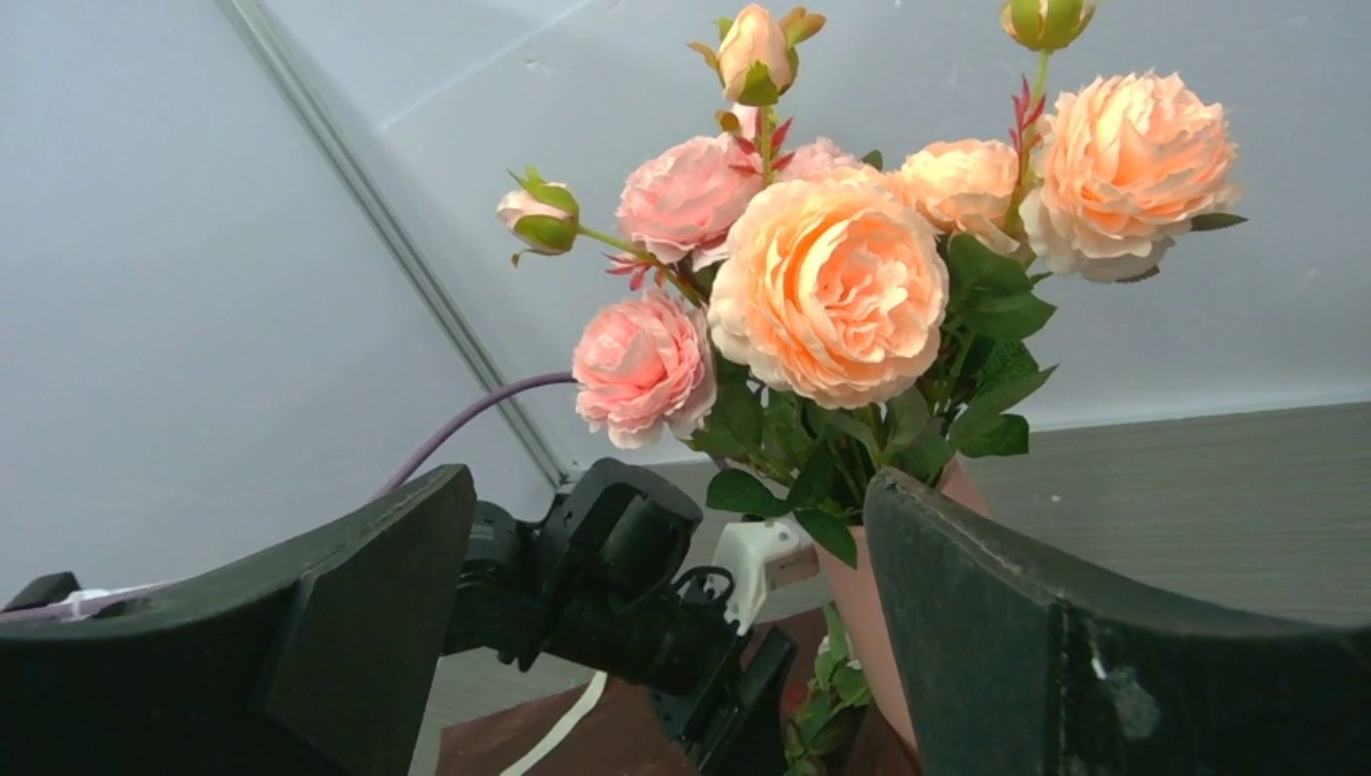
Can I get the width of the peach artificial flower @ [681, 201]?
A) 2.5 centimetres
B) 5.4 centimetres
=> B
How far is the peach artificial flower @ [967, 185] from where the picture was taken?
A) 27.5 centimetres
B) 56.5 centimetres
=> A
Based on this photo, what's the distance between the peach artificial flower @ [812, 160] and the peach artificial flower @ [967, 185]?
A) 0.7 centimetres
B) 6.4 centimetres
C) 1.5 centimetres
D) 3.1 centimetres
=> B
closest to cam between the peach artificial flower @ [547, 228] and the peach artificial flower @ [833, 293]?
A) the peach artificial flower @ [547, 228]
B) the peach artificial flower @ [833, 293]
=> B
